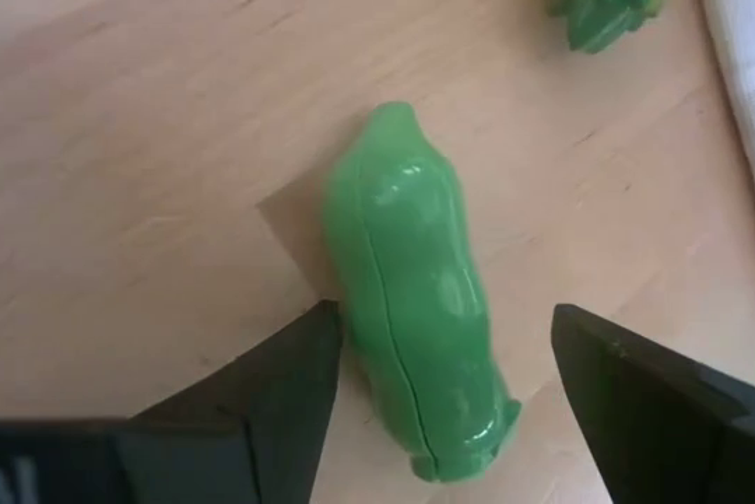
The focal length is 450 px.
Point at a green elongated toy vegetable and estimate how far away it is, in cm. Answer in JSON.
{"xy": [393, 205], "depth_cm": 8.3}
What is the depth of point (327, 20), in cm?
9.9
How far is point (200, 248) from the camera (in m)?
0.093
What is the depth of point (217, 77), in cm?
9.1
